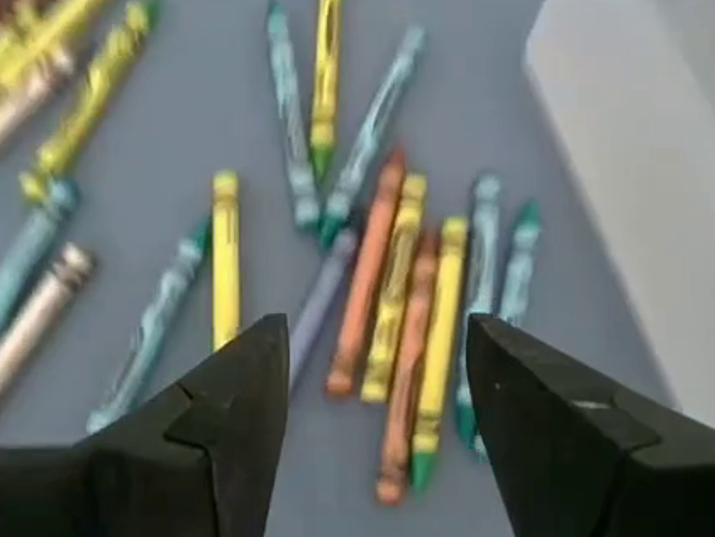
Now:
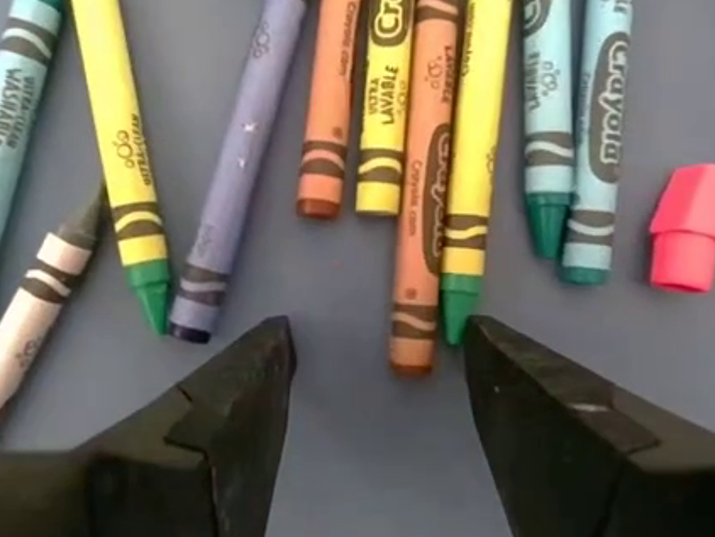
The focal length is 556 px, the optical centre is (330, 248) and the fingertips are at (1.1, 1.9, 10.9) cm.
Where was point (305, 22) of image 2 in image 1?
[343, 282]
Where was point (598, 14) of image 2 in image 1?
[506, 303]
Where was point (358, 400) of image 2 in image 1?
[351, 519]
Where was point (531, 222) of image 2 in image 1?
[461, 418]
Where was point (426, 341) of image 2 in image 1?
[398, 486]
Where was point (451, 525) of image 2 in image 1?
out of view
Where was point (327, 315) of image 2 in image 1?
[337, 463]
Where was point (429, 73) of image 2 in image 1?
[413, 324]
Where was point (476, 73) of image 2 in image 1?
[439, 325]
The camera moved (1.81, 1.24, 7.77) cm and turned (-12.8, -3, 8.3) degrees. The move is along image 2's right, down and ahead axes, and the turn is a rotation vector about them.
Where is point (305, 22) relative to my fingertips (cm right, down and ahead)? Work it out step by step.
In image 1: (343, 282)
Lens distortion: small
With the camera's turn undone = (343, 282) rotated by (12.8, 3, -8.3) degrees = (368, 153)
Disparity in y = 153 − 22 = 131 px
Pixels from centre = 153 − 248 = -95 px
Depth = (focal length × move down − pixels from centre × move ahead) ÷ disparity = (556 × 1.24 − (-95) × 7.77) ÷ 131 = (689.44 − (-738.15)) ÷ 131 = 1427.59 ÷ 131 = 10.9 cm
Right of the camera = (x − centre x) × depth ÷ focal length = (305 − 330) × 10.9 ÷ 556 = -0.5 cm
Down from the camera = (y − centre y) × depth ÷ focal length = (22 − 248) × 10.9 ÷ 556 = -4.4 cm
Offset = (right, down, depth) − fingertips = (-0.5, -4.4, 10.9) − (1.1, 1.9, 10.9) = (-1.6, -6.3, 0.0) cm
Would closing now pinch that exact spot? no
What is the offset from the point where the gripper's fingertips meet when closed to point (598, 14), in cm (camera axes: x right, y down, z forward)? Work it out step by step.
In image 1: (506, 303)
Lens distortion: small
With the camera's turn undone = (506, 303) rotated by (12.8, 3, -8.3) degrees = (537, 150)
Disparity in y = 150 − 14 = 136 px
Pixels from centre = 150 − 248 = -98 px
Depth = (focal length × move down − pixels from centre × move ahead) ÷ disparity = (556 × 1.24 − (-98) × 7.77) ÷ 136 = (689.44 − (-761.46)) ÷ 136 = 1450.9 ÷ 136 = 10.7 cm
Right of the camera = (x − centre x) × depth ÷ focal length = (598 − 330) × 10.7 ÷ 556 = 5.2 cm
Down from the camera = (y − centre y) × depth ÷ focal length = (14 − 248) × 10.7 ÷ 556 = -4.5 cm
Offset = (right, down, depth) − fingertips = (5.2, -4.5, 10.7) − (1.1, 1.9, 10.9) = (4.1, -6.4, -0.2) cm
Would closing now pinch that exact spot? no
